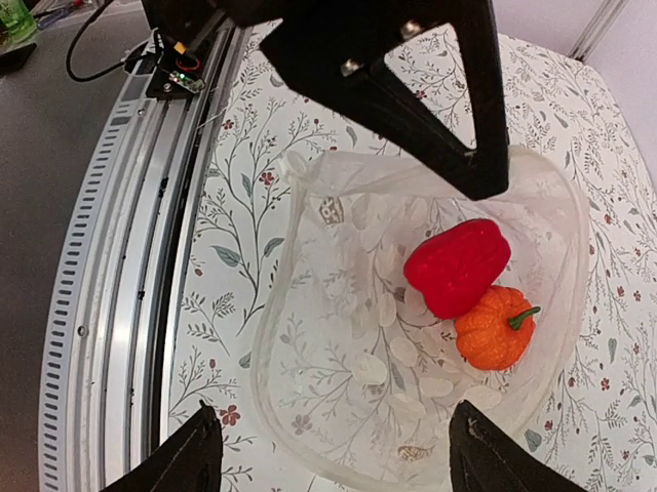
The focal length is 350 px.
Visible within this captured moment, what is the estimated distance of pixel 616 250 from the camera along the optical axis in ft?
1.212

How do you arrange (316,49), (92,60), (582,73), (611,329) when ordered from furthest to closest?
(582,73) > (92,60) > (611,329) > (316,49)

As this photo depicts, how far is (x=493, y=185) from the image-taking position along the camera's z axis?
0.106m

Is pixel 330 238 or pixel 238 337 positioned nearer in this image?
pixel 238 337

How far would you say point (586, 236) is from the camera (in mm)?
371

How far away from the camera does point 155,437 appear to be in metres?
0.259

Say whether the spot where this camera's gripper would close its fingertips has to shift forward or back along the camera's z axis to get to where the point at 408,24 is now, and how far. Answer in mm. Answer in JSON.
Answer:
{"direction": "back", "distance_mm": 21}

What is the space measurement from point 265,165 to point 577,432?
0.459 metres

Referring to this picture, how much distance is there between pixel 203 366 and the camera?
28.6cm

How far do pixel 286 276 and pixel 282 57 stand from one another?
0.820 ft

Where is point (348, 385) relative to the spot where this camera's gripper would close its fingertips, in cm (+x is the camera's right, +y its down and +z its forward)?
(1.5, 7.4, 19.7)

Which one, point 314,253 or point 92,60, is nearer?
point 314,253

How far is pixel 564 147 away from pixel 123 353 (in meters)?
0.617

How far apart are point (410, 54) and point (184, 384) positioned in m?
0.517

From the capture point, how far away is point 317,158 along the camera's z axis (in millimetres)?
376

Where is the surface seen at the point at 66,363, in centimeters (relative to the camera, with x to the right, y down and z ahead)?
(-26.5, 12.0, 26.7)

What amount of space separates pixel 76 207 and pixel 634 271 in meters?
0.728

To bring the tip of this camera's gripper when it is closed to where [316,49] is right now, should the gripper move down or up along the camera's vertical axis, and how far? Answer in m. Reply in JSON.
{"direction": "up", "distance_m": 0.105}

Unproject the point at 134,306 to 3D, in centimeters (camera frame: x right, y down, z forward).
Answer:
(-18.9, 6.2, 29.9)

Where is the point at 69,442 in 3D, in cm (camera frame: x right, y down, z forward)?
(-25.7, 19.6, 23.8)

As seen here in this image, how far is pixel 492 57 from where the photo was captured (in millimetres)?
74

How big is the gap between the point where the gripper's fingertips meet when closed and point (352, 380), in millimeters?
212

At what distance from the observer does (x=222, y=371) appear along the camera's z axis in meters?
0.286

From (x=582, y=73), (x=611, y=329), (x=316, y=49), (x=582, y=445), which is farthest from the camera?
(x=582, y=73)

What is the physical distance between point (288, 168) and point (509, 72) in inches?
16.32

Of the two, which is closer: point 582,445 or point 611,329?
point 582,445

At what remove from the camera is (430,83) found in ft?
1.452
